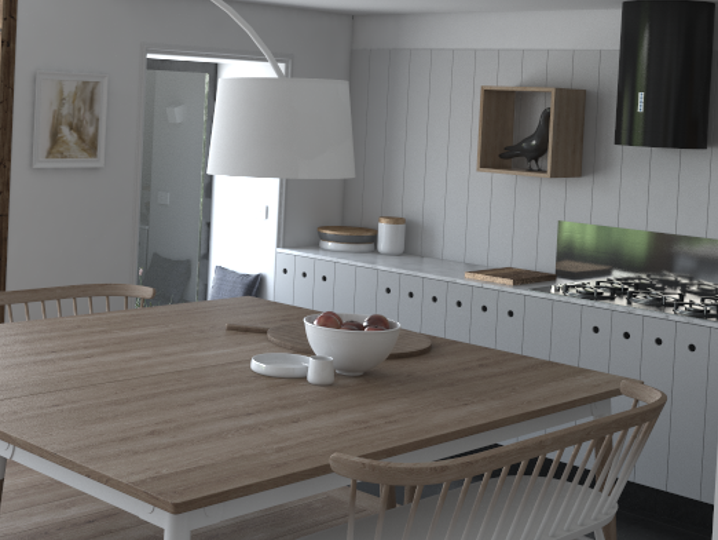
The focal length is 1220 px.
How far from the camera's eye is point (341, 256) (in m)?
6.90

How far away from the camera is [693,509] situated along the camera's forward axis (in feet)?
18.3

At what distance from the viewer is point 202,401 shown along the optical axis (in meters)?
3.51

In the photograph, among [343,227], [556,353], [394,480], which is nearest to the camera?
[394,480]

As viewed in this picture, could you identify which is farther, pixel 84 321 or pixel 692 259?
pixel 692 259

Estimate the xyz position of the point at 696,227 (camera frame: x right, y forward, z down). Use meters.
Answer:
(1.61, 6.07, -0.21)

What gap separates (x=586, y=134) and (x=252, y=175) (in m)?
3.31

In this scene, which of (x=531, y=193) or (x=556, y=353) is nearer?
(x=556, y=353)

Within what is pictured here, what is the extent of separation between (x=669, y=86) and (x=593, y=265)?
3.71 feet

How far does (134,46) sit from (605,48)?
242 centimetres

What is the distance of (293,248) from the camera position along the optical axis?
7153 mm

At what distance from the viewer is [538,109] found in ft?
21.6

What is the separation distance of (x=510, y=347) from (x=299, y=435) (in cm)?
302

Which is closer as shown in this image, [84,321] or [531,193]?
[84,321]

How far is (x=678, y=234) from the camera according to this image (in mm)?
6131

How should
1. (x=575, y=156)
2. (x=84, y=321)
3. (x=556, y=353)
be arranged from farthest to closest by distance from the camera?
(x=575, y=156) → (x=556, y=353) → (x=84, y=321)

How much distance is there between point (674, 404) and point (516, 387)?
186cm

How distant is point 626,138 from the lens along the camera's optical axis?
19.1 ft

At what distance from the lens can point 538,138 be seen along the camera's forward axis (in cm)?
636

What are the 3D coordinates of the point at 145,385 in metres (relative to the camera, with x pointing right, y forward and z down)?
(-0.64, 3.66, 0.34)

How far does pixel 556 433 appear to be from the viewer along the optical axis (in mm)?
3228

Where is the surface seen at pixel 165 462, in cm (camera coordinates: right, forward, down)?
(-46, 293, 46)

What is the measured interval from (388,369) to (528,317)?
2.08 metres
